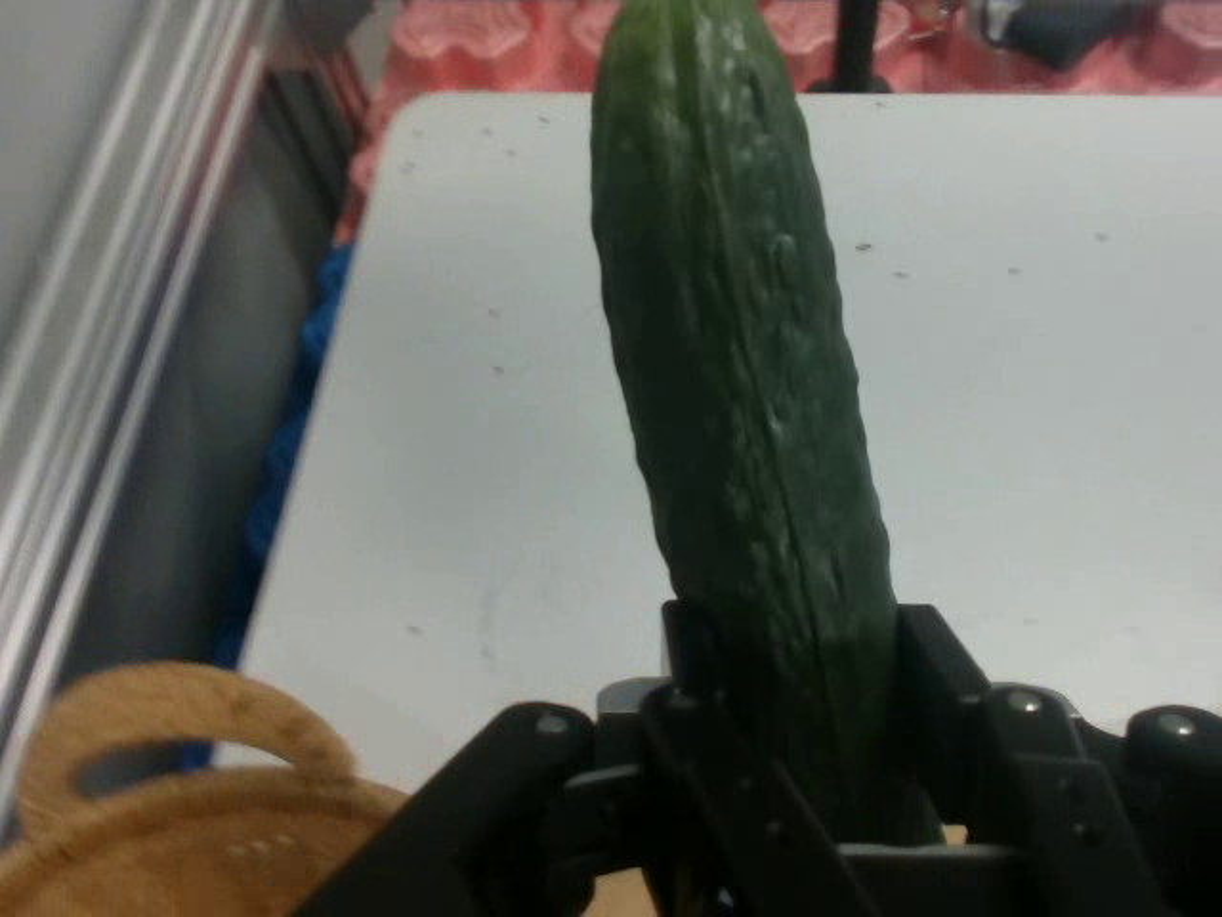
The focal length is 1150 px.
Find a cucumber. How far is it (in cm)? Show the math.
Location: (736, 371)
Endpoints: (636, 448), (858, 406)
Size in pixels = √((858 − 636)² + (448 − 406)²) = 226 px
Physical size ≈ 3.0 cm
Depth = focal length × physical size ÷ size in pixels = 1150 × 3.0 ÷ 226 = 15.3 cm
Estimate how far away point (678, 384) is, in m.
0.15
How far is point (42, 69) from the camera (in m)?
0.60
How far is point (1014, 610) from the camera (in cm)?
46.9
